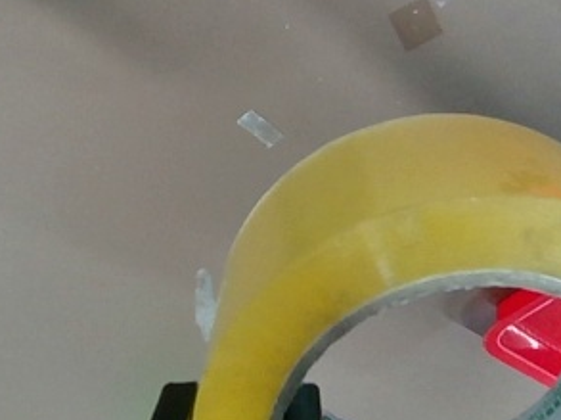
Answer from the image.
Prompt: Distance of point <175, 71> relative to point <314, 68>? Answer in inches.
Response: ~3.2 in

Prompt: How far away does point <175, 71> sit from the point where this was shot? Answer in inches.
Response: ~16.4 in

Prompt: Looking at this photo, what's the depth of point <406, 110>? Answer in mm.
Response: ~469 mm

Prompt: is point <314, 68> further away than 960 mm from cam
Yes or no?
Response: No

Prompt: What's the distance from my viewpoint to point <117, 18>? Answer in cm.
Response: ~38.5 cm

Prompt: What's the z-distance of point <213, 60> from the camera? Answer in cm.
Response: ~41.5 cm

